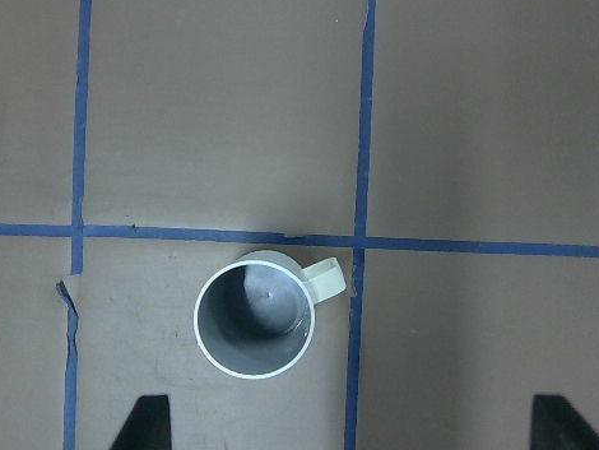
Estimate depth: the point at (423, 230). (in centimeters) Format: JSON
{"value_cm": 49.9}
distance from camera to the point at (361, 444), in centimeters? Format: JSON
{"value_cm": 51.4}
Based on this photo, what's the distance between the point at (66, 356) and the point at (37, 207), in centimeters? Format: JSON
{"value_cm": 13.1}
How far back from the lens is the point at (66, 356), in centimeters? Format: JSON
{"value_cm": 51.4}
